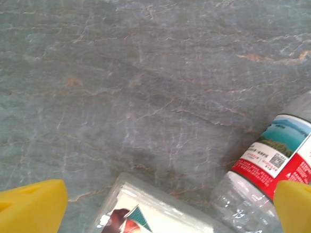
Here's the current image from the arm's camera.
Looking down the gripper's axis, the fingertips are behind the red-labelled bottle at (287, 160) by 92 millimetres.
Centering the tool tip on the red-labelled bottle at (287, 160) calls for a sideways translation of 112 millimetres to the right.
